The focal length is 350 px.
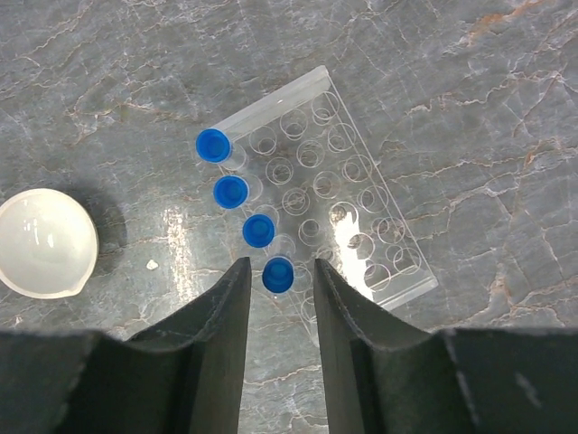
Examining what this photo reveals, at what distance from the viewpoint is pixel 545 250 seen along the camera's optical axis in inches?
8.68

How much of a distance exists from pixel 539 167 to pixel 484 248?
0.06m

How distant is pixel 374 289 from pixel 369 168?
0.08 metres

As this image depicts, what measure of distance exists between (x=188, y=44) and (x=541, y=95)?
22.2cm

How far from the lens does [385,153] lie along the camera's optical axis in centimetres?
22.0

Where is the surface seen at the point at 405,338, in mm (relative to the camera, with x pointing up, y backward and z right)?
(-24, -70, 24)

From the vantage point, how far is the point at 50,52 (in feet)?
0.73

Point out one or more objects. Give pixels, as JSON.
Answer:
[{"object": "clear rack", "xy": [361, 208]}]

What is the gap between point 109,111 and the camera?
0.733ft

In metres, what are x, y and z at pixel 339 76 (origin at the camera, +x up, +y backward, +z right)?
(0.088, -0.219, 0.032)

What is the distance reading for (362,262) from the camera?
22.4 cm

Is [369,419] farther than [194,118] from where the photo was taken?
No

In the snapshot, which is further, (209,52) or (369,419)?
(209,52)

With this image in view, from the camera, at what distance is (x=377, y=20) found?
217 millimetres

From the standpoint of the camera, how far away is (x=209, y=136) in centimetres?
14.0

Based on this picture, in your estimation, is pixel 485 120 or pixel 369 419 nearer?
pixel 369 419

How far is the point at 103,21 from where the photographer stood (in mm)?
221

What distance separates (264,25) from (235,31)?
18 mm
